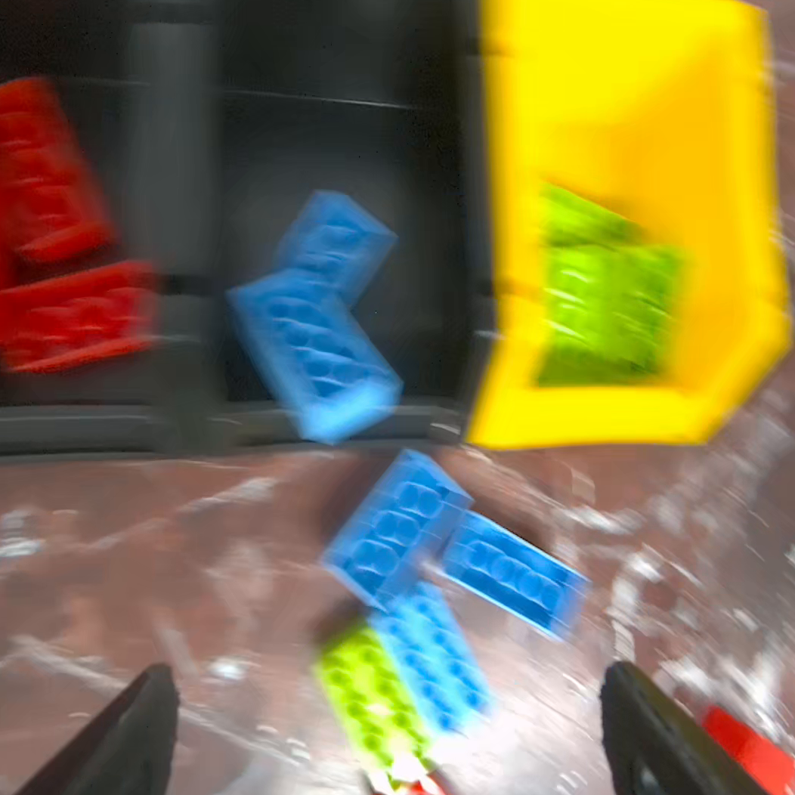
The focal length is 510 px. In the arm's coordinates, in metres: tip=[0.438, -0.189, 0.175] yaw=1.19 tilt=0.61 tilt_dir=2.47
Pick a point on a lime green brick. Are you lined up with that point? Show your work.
Lime green brick: at (371, 697)
Spot straight below the gripper: (330, 558)
Gap right in the image ≈ 0.020 m
Gap up in the image ≈ -0.060 m
Image right, in the arm's axes = (cos(yaw), sin(yaw)) = (cos(1.19), sin(1.19)) = (0.372, 0.928)
Image up, in the arm's axes = (-sin(yaw), cos(yaw)) = (-0.928, 0.372)
Move = gap right × image right + gap up × image up = 0.020 × (0.372, 0.928) + (-0.060) × (-0.928, 0.372) = (0.063, -0.004) m
Goal = tip + move = (0.438, -0.189) + (0.063, -0.004) = (0.501, -0.193) m
Distance to move = √(0.063² + (-0.004)²) = 0.063 m
Lined up (within 0.02 m)? 0.063 ≥ 0.02, so no
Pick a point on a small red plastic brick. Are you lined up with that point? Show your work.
Small red plastic brick: at (8, 121)
Spot straight below the gripper: (330, 558)
Gap right in the image ≈ -0.138 m
Gap up in the image ≈ 0.174 m
Image right, in the arm's axes = (cos(yaw), sin(yaw)) = (cos(1.19), sin(1.19)) = (0.372, 0.928)
Image up, in the arm's axes = (-sin(yaw), cos(yaw)) = (-0.928, 0.372)
Move = gap right × image right + gap up × image up = -0.138 × (0.372, 0.928) + 0.174 × (-0.928, 0.372) = (-0.213, -0.063) m
Goal = tip + move = (0.438, -0.189) + (-0.213, -0.063) = (0.225, -0.252) m
Distance to move = √((-0.213)² + (-0.063)²) = 0.222 m
Lined up (within 0.02 m)? 0.222 ≥ 0.02, so no
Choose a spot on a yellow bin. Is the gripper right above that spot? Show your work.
Yellow bin: at (628, 74)
Spot straight below the gripper: (330, 558)
Gap right in the image ≈ 0.139 m
Gap up in the image ≈ 0.216 m
Image right, in the arm's axes = (cos(yaw), sin(yaw)) = (cos(1.19), sin(1.19)) = (0.372, 0.928)
Image up, in the arm's axes = (-sin(yaw), cos(yaw)) = (-0.928, 0.372)
Move = gap right × image right + gap up × image up = 0.139 × (0.372, 0.928) + 0.216 × (-0.928, 0.372) = (-0.149, 0.209) m
Goal = tip + move = (0.438, -0.189) + (-0.149, 0.209) = (0.289, 0.020) m
Distance to move = √((-0.149)² + 0.209²) = 0.257 m
Lined up (within 0.02 m)? 0.257 ≥ 0.02, so no
